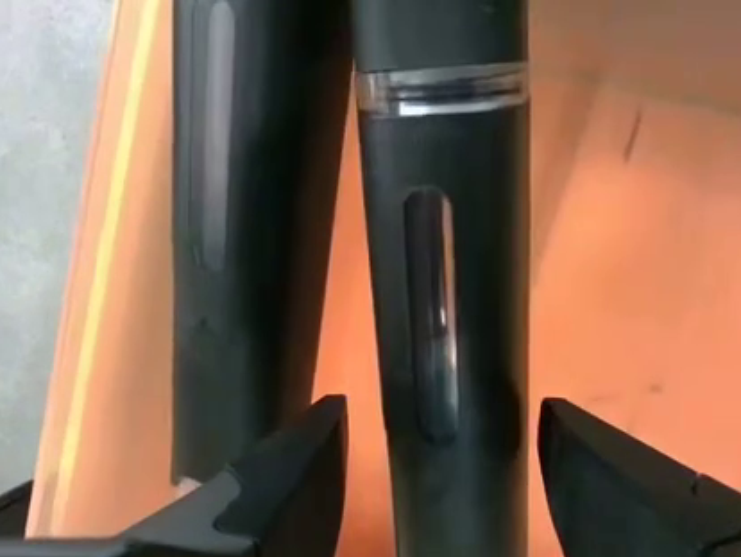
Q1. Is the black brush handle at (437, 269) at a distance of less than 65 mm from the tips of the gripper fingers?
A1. Yes.

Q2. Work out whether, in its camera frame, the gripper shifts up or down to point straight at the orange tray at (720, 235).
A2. Up.

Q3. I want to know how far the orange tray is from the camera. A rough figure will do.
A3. 147 mm.

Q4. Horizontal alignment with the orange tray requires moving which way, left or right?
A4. Right.

